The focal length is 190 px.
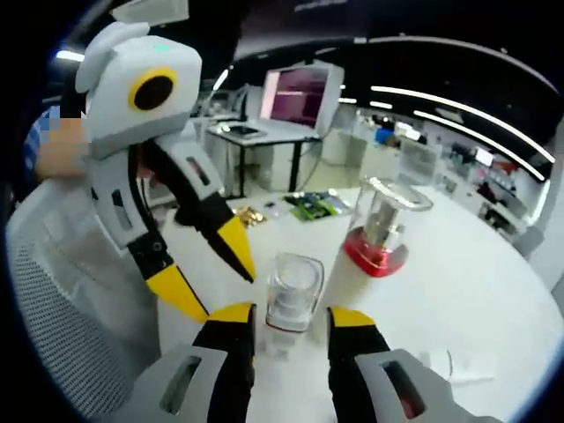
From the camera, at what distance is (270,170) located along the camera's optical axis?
196.4 cm

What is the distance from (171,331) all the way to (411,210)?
23.9 cm

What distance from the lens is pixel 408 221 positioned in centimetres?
8.8

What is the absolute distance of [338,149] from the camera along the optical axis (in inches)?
128.00

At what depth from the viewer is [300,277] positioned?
9.6 cm

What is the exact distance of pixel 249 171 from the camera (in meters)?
2.203

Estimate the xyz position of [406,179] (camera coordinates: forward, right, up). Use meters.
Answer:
(1.691, 1.202, 0.434)

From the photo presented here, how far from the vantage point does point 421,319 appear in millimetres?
188

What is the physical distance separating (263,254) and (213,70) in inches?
178.42

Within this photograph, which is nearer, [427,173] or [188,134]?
[188,134]

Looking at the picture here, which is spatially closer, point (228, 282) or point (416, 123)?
point (228, 282)

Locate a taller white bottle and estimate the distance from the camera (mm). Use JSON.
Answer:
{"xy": [380, 232], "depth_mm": 99}

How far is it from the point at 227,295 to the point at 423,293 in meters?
0.290

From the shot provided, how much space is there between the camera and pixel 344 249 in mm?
119

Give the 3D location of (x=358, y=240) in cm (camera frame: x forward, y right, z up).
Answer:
(11.1, 4.0, -1.2)

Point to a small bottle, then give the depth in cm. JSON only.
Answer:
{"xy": [293, 288], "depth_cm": 9.3}

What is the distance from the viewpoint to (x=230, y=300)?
0.199 metres

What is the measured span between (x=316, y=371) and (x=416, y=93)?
5.010 m

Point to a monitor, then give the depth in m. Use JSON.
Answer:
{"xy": [298, 96], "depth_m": 0.533}

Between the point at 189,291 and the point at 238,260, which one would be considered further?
the point at 238,260
